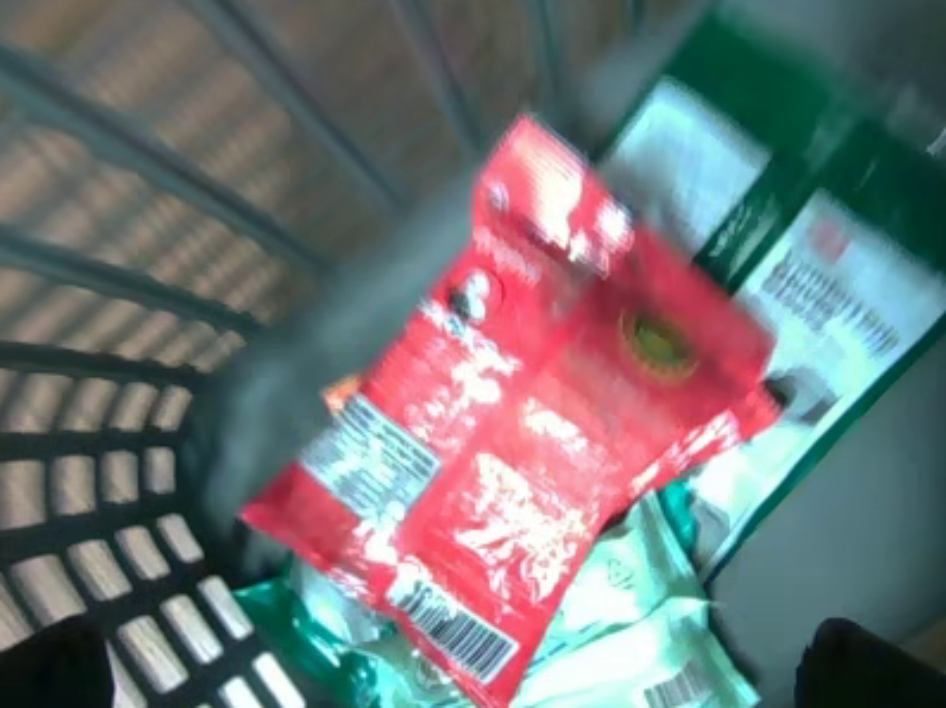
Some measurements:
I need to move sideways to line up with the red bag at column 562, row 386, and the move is 0.037 metres right.
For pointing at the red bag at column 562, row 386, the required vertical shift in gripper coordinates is down.
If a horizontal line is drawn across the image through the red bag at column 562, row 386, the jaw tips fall below it.
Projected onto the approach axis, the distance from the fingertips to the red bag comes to 0.152 metres.
